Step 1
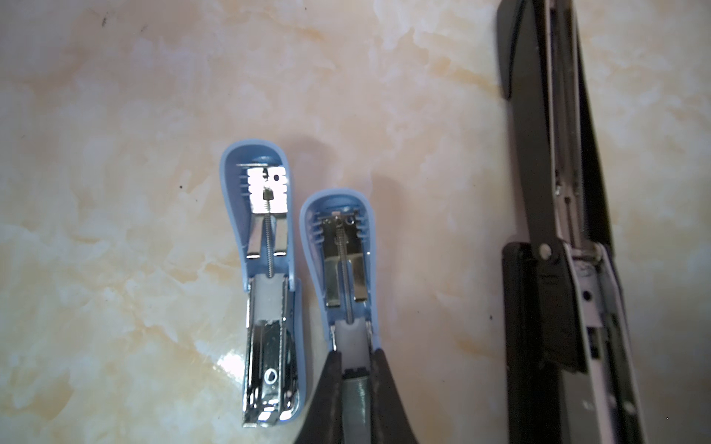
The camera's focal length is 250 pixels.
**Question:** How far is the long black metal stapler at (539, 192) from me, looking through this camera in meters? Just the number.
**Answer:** 0.108

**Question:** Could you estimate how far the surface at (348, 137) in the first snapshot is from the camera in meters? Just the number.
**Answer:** 0.137

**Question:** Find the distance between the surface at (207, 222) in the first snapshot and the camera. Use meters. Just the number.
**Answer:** 0.130

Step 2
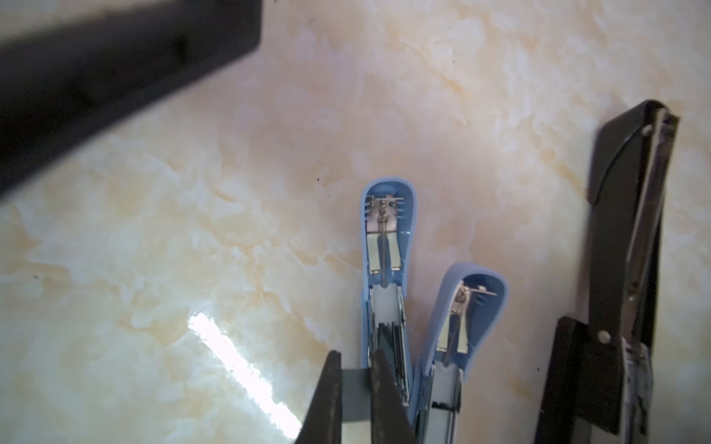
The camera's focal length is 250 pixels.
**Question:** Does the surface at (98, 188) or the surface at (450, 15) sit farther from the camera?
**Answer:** surface at (450, 15)

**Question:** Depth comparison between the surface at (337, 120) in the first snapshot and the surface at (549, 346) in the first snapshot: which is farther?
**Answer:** surface at (337, 120) in the first snapshot

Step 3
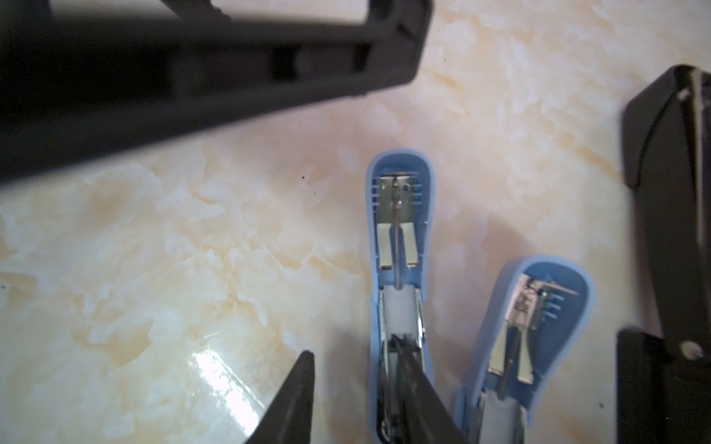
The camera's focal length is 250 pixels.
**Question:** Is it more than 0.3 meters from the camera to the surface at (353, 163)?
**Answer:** no

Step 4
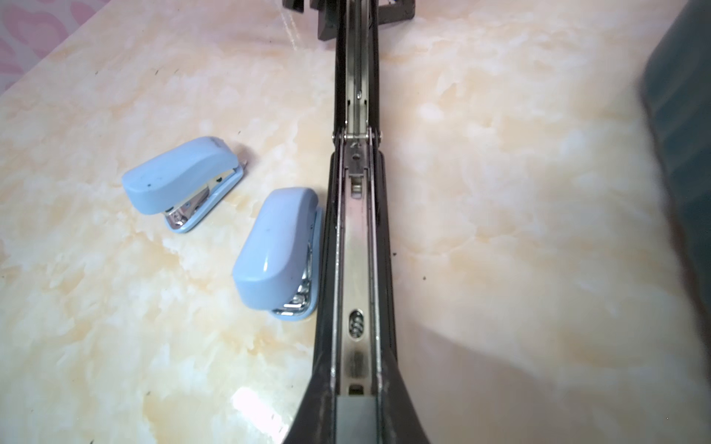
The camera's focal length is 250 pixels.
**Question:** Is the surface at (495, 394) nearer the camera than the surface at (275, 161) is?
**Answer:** yes

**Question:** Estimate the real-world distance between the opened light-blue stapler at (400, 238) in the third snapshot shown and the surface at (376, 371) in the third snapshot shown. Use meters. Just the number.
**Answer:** 0.051

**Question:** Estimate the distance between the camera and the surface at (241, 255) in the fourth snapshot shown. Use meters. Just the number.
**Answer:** 0.104

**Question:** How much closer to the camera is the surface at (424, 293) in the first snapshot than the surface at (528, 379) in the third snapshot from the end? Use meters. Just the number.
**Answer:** 0.027

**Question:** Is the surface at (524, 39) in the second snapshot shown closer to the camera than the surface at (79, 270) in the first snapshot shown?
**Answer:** no

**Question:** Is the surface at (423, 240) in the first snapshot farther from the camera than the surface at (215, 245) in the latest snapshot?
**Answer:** no

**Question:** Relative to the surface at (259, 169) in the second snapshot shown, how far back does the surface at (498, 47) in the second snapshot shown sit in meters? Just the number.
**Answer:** 0.033

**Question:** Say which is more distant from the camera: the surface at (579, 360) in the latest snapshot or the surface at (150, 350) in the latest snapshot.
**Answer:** surface at (150, 350) in the latest snapshot

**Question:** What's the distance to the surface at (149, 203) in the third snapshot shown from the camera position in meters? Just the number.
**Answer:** 0.133

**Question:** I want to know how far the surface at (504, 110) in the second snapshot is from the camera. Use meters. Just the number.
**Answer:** 0.173

